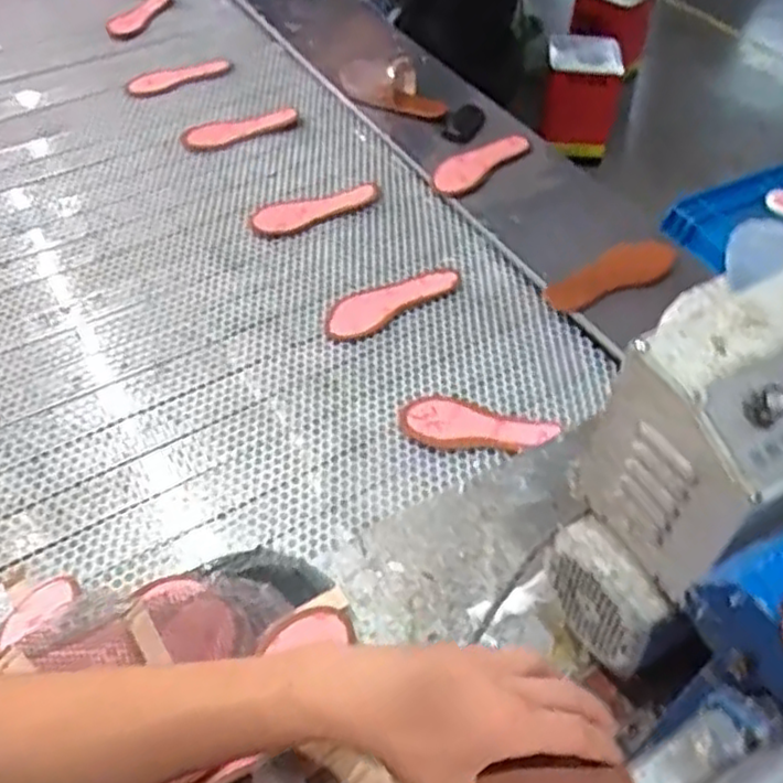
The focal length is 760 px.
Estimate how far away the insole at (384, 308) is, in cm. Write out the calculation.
Edges: (325, 327), (459, 282)
Actual span ≈ 21.2 cm
Span in the image = √((459 - 325)² + (327 - 282)²) = 141 px
Distance = focal length · actual span / span in the image = 760 · 21.2 / 141 = 114.3 cm
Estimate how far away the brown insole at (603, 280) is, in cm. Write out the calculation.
Edges: (544, 298), (676, 249)
Actual span ≈ 21.1 cm
Span in the image = √((676 - 544)² + (298 - 249)²) = 141 px
Distance = focal length · actual span / span in the image = 760 · 21.1 / 141 = 113.7 cm
